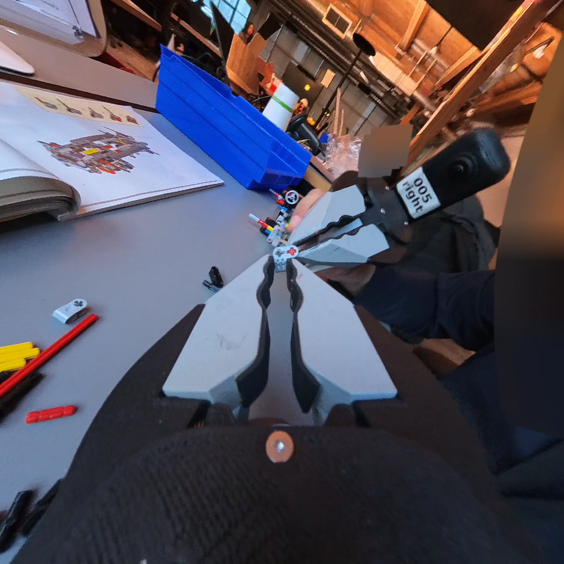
Tell me how far into the scene the spot at pixel (x=503, y=89) sits, measured from the camera. Report lengths in m. Roughly is fine. 4.27 m.
ok so the spot at pixel (x=494, y=62) and the spot at pixel (x=85, y=342), which one is further away from the camera in this shot The spot at pixel (x=494, y=62) is farther.
Distance from camera to the spot at pixel (x=60, y=85) minus distance to the spot at pixel (x=195, y=272): what is it, in m? Roughly is fine. Around 0.11 m deeper.
Which of the spot at pixel (x=36, y=536) or the spot at pixel (x=67, y=165) is the shorter distance from the camera? The spot at pixel (x=36, y=536), by the look of it.
